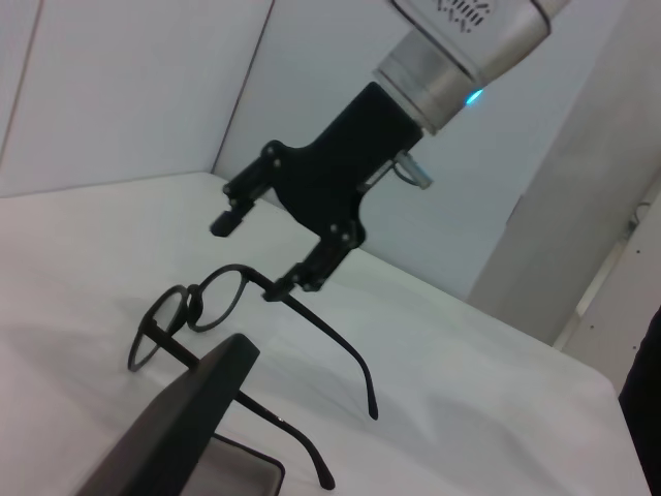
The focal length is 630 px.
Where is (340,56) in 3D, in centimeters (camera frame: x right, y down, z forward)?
(2.1, -24.8, 80.3)

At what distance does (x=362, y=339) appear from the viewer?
59.1 cm

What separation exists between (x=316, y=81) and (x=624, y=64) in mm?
1131

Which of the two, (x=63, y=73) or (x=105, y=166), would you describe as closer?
(x=63, y=73)

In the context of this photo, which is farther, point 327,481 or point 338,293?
point 338,293

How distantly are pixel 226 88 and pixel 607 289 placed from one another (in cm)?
131.3

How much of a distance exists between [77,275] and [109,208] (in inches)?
6.47

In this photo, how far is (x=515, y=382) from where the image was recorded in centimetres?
64.8

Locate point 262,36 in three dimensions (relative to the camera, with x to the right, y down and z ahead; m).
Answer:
(-0.080, -0.283, 0.834)

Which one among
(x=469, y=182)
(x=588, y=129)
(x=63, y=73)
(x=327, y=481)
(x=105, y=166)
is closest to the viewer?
(x=327, y=481)

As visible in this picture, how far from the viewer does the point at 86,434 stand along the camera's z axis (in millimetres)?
334

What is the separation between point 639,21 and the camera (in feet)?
5.214

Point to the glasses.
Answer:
(193,300)

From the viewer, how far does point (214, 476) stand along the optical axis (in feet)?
1.111

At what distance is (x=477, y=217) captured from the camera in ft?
2.677

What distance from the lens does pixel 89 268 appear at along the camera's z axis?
0.503m

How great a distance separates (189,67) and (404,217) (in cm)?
33.5

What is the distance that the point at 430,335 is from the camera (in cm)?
67.6
